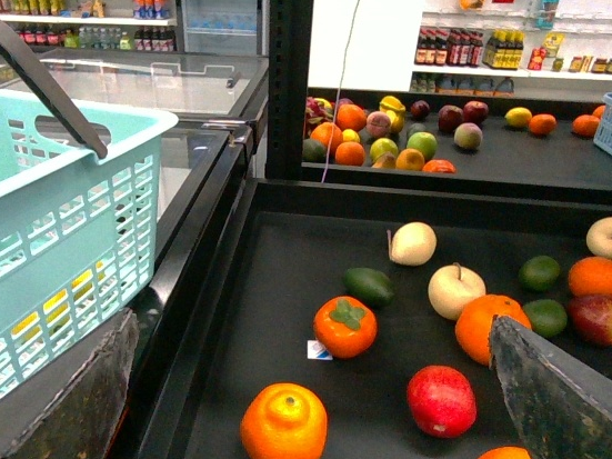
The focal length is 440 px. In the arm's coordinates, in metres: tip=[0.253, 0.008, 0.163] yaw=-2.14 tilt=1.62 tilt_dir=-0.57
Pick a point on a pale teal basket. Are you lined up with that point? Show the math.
Pale teal basket: at (30, 219)
Spot straight below the gripper: below the image
Gap right in the image ~ -0.168 m
Gap up in the image ~ 0.185 m
Image right, in the arm's axes = (cos(yaw), sin(yaw)) = (cos(-2.14), sin(-2.14)) = (-0.539, -0.842)
Image up, in the arm's axes = (-sin(yaw), cos(yaw)) = (0.842, -0.539)
Move = gap right * image right + gap up * image up = -0.168 * (-0.539, -0.842) + 0.185 * (0.842, -0.539) = (0.246, 0.042) m
Target = tip + move = (0.253, 0.008) + (0.246, 0.042) = (0.499, 0.050) m
Distance to move = sqrt(0.246**2 + 0.042**2) = 0.250 m
Lined up (within 0.02 m)? 0.250 >= 0.02, so no
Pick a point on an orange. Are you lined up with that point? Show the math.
Orange: at (283, 428)
Spot straight below the gripper: below the image
Gap right in the image ~ 0.013 m
Gap up in the image ~ 0.229 m
Image right, in the arm's axes = (cos(yaw), sin(yaw)) = (cos(-2.14), sin(-2.14)) = (-0.539, -0.842)
Image up, in the arm's axes = (-sin(yaw), cos(yaw)) = (0.842, -0.539)
Move = gap right * image right + gap up * image up = 0.013 * (-0.539, -0.842) + 0.229 * (0.842, -0.539) = (0.186, -0.134) m
Target = tip + move = (0.253, 0.008) + (0.186, -0.134) = (0.439, -0.126) m
Distance to move = sqrt(0.186**2 + (-0.134)**2) = 0.229 m
Lined up (within 0.02 m)? 0.229 >= 0.02, so no
